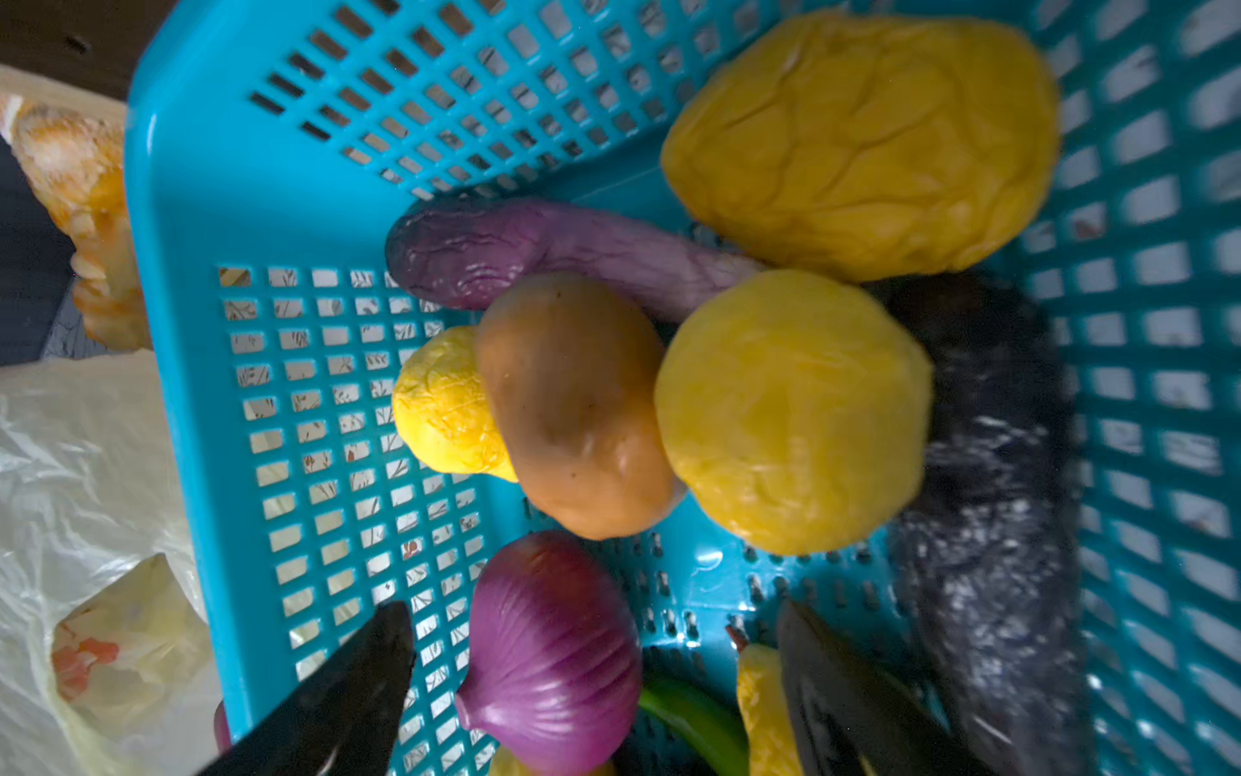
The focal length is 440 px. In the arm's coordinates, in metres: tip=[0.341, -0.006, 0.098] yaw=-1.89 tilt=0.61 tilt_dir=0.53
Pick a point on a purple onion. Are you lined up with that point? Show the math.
Purple onion: pixel (550, 652)
Going straight down, the gripper lands at: (692, 502)
Offset right in the picture ≈ -0.032 m
Offset up in the picture ≈ -0.036 m
Picture right, in the arm's axes = (cos(yaw), sin(yaw)) = (cos(-1.89), sin(-1.89)) = (-0.314, -0.949)
Picture up, in the arm's axes = (-sin(yaw), cos(yaw)) = (0.949, -0.314)
Move = offset right * picture right + offset up * picture up = -0.032 * (-0.314, -0.949) + (-0.036) * (0.949, -0.314) = (-0.024, 0.042) m
New position = tip + move = (0.341, -0.006) + (-0.024, 0.042) = (0.317, 0.036) m
Distance to move = sqrt((-0.024)^2 + 0.042^2) = 0.048 m
Lined up (within 0.02 m)? 0.048 >= 0.02, so no
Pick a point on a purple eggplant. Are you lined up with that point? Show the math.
Purple eggplant: pixel (537, 247)
Going straight down, the gripper lands at: (692, 502)
Offset right in the picture ≈ -0.043 m
Offset up in the picture ≈ 0.087 m
Picture right, in the arm's axes = (cos(yaw), sin(yaw)) = (cos(-1.89), sin(-1.89)) = (-0.314, -0.949)
Picture up, in the arm's axes = (-sin(yaw), cos(yaw)) = (0.949, -0.314)
Move = offset right * picture right + offset up * picture up = -0.043 * (-0.314, -0.949) + 0.087 * (0.949, -0.314) = (0.096, 0.013) m
New position = tip + move = (0.341, -0.006) + (0.096, 0.013) = (0.437, 0.007) m
Distance to move = sqrt(0.096^2 + 0.013^2) = 0.097 m
Lined up (within 0.02 m)? 0.097 >= 0.02, so no
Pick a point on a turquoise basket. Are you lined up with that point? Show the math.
Turquoise basket: pixel (169, 269)
Going straight down, the gripper lands at: (692, 502)
Offset right in the picture ≈ -0.132 m
Offset up in the picture ≈ 0.077 m
Picture right, in the arm's axes = (cos(yaw), sin(yaw)) = (cos(-1.89), sin(-1.89)) = (-0.314, -0.949)
Picture up, in the arm's axes = (-sin(yaw), cos(yaw)) = (0.949, -0.314)
Move = offset right * picture right + offset up * picture up = -0.132 * (-0.314, -0.949) + 0.077 * (0.949, -0.314) = (0.115, 0.101) m
New position = tip + move = (0.341, -0.006) + (0.115, 0.101) = (0.456, 0.095) m
Distance to move = sqrt(0.115^2 + 0.101^2) = 0.153 m
Lined up (within 0.02 m)? 0.153 >= 0.02, so no
